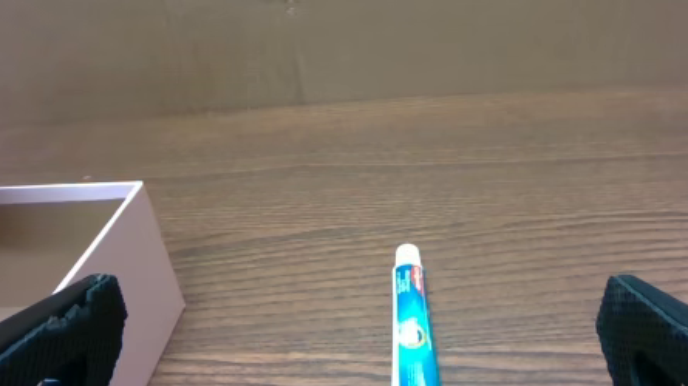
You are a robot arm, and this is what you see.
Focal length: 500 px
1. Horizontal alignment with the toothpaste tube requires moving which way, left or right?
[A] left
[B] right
B
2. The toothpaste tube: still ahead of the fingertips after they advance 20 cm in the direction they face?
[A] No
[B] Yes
A
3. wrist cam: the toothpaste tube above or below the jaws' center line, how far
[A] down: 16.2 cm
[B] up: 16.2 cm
A
